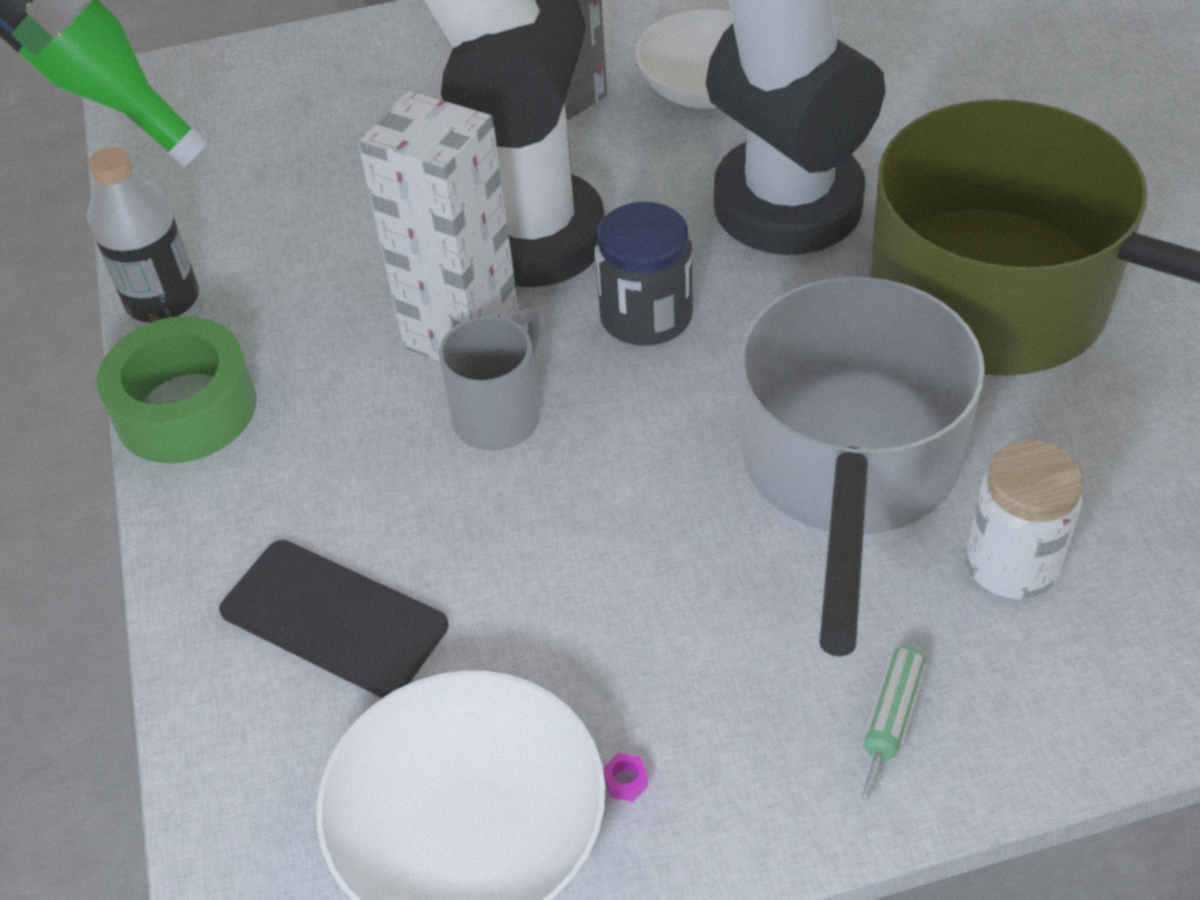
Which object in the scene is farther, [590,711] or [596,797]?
[590,711]

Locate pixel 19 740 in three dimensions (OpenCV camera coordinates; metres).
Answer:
(-0.663, 0.332, 1.686)

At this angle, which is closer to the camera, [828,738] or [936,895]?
[828,738]

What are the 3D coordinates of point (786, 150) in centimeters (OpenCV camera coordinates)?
(14.7, -23.7, 116.7)

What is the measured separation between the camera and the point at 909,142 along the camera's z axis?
46.71 inches

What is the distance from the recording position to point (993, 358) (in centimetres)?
113.8

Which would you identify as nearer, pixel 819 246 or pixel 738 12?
pixel 738 12

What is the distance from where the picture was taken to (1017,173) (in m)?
1.235

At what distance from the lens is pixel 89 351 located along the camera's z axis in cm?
208.4

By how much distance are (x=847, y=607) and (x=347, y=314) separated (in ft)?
1.792

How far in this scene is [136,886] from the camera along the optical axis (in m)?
1.565

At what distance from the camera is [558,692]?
39.04 inches

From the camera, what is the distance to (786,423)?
1.128m

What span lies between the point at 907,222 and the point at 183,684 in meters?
0.696

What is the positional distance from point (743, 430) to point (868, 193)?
331 millimetres

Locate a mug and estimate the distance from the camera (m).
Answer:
(497, 400), 1.088 m

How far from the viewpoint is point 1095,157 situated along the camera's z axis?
3.860ft

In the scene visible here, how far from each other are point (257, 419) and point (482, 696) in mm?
341
